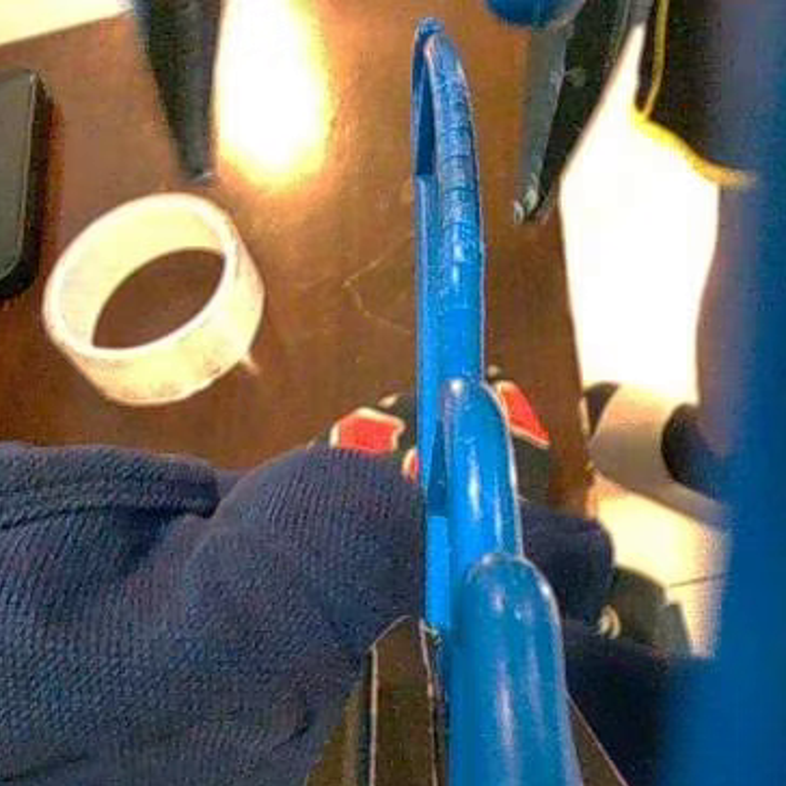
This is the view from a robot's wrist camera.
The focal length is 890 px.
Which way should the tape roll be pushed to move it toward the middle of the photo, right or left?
right
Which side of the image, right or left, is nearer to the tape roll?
left
